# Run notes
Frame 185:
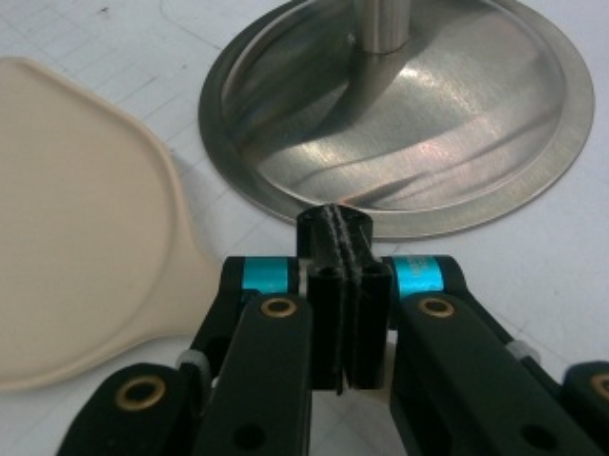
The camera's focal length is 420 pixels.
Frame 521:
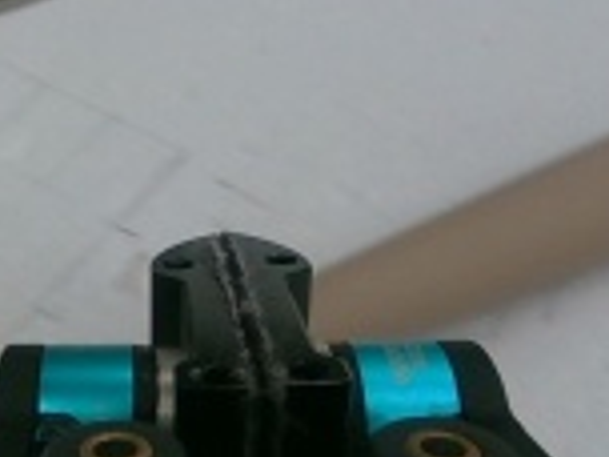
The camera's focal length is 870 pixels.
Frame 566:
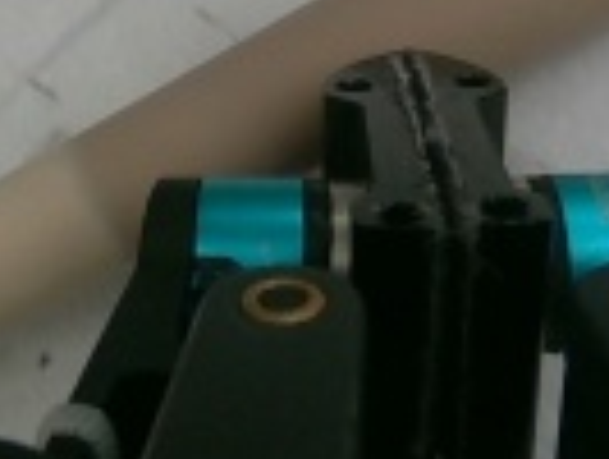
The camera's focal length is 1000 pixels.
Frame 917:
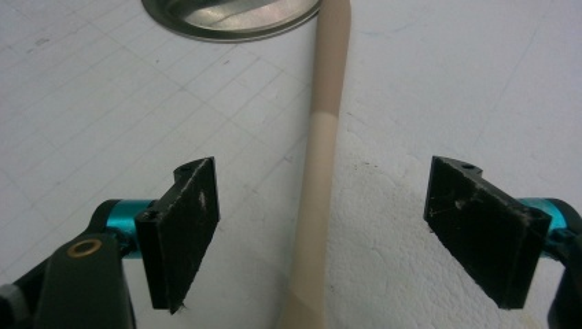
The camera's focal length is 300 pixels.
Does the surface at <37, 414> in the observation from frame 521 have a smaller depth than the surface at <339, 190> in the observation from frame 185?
yes
